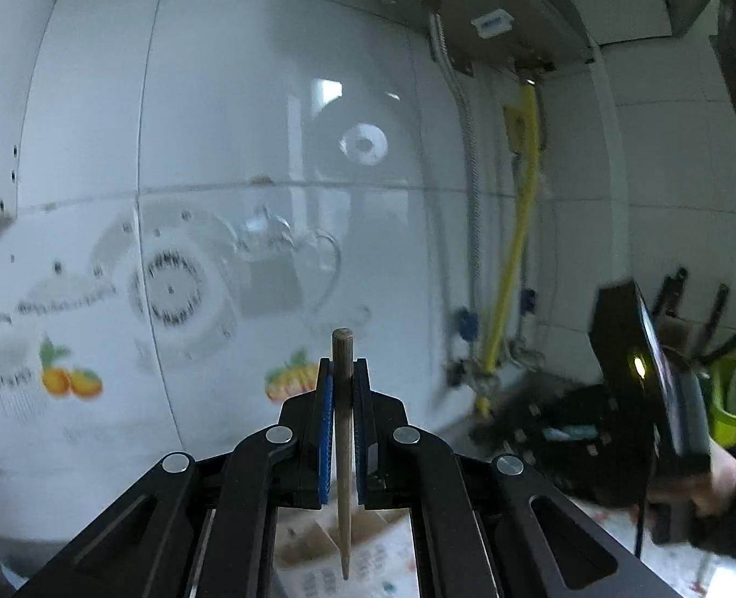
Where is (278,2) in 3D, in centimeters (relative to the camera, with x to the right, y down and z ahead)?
(-9.4, -33.1, 25.5)

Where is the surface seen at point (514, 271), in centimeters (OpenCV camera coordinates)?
(21.3, -3.7, 45.2)

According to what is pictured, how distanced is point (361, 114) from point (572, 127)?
0.44 m

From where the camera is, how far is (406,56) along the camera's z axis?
36.6 centimetres

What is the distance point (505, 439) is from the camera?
0.21m

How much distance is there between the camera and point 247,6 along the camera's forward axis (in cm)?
23.7

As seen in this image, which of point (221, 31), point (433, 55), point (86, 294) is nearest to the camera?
point (86, 294)

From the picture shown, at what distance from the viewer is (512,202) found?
53.3cm

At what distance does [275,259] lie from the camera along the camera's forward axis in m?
0.31

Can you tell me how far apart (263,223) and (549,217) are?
1.768ft

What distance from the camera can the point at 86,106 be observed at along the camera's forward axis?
0.576ft

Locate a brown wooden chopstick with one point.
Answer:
[342, 454]

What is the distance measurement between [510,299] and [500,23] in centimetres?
42.2

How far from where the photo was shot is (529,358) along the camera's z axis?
0.51 meters

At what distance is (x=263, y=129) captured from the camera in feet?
0.92

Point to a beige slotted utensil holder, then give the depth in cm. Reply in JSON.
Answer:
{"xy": [319, 541], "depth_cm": 28.2}

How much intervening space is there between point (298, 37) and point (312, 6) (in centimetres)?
5.9

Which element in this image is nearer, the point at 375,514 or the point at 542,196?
the point at 375,514

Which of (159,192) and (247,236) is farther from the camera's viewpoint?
(247,236)
